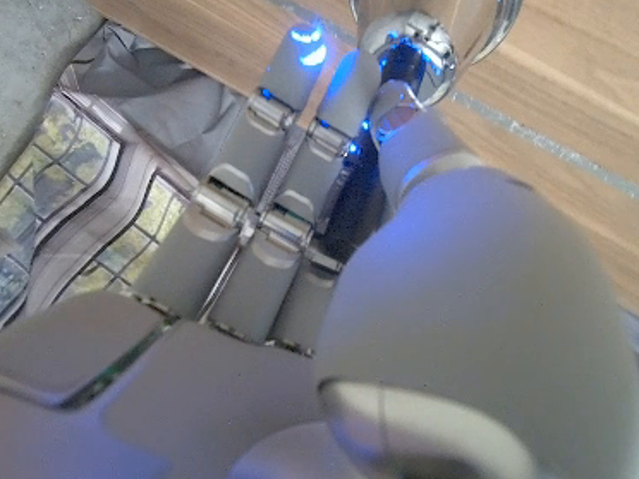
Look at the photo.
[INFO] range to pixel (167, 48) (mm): 645
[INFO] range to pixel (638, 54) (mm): 271
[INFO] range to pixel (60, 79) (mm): 633
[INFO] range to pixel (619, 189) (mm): 399
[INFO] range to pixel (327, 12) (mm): 387
